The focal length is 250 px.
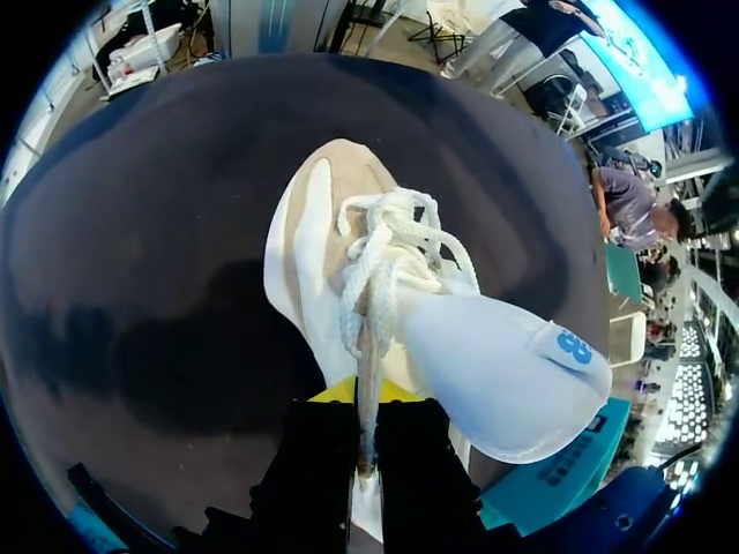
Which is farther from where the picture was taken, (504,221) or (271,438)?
(504,221)

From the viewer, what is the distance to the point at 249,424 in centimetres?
16.1

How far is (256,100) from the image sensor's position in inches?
7.17

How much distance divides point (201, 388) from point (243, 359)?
0.159 ft

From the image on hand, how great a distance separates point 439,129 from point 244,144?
22.4 cm

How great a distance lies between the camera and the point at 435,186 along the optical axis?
9.35 inches

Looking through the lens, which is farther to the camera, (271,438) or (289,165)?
(289,165)

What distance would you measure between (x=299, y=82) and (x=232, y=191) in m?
0.15

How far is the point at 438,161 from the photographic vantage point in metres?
0.24

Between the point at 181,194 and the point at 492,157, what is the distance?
37.2cm

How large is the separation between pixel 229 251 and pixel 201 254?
0.082 feet

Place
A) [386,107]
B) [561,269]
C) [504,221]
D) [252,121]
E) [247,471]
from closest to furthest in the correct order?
[247,471] → [252,121] → [386,107] → [504,221] → [561,269]

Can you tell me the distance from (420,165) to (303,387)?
0.791ft

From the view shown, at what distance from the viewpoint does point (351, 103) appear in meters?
0.22

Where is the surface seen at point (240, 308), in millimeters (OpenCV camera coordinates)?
(-98, 20, 170)

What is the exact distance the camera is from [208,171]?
16.6cm

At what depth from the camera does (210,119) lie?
0.545 feet

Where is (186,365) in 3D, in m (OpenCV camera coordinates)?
(-0.146, 0.067, 0.149)

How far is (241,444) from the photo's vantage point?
0.16 metres

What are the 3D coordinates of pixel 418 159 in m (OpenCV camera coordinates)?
(0.055, -0.131, 0.234)

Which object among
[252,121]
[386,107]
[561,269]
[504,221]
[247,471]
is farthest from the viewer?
[561,269]

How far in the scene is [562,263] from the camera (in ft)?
1.06

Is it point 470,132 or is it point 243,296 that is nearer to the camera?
point 243,296
